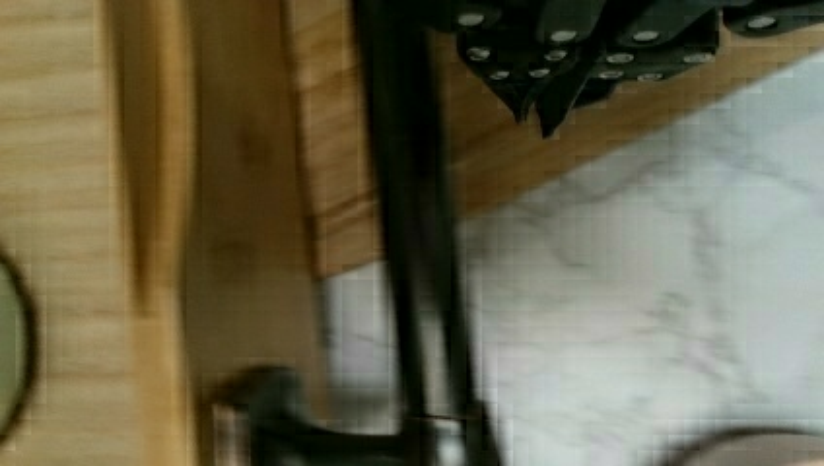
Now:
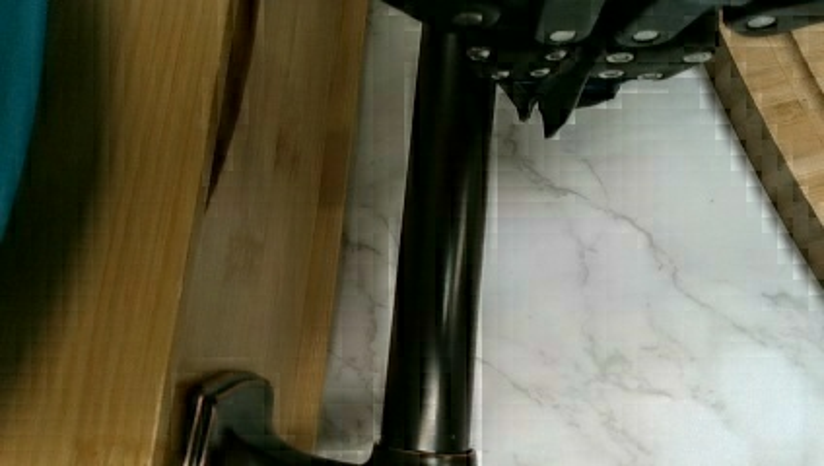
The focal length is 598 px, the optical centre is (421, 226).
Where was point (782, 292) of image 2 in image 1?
hidden
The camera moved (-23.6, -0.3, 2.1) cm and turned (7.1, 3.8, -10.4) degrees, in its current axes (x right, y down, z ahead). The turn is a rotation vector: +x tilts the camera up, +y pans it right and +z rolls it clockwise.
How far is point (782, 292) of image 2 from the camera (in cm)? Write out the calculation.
Same point in image 1: hidden, so can't triangulate
Depth by eye ≈ 22.5 cm
